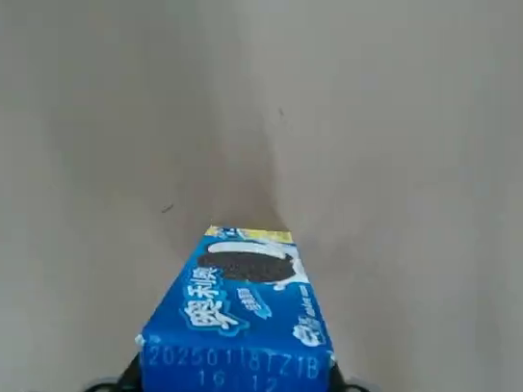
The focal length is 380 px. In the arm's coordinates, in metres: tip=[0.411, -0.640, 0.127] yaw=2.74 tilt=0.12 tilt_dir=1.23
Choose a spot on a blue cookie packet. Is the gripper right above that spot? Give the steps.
Blue cookie packet: pixel (240, 326)
Spot straight below the gripper: (240, 354)
Error right in the picture ≈ 0.003 m
Error up in the picture ≈ 0.028 m
Picture right, in the arm's axes = (cos(yaw), sin(yaw)) = (cos(2.74), sin(2.74)) = (-0.920, 0.391)
Picture up, in the arm's axes = (-sin(yaw), cos(yaw)) = (-0.391, -0.920)
Move = error right × picture right + error up × picture up = 0.003 × (-0.920, 0.391) + 0.028 × (-0.391, -0.920) = (-0.014, -0.025) m
Goal = tip + move = (0.411, -0.640) + (-0.014, -0.025) = (0.397, -0.665) m
Length of the move = √((-0.014)² + (-0.025)²) = 0.029 m
Lined up (within 0.02 m)? 0.029 ≥ 0.02, so no
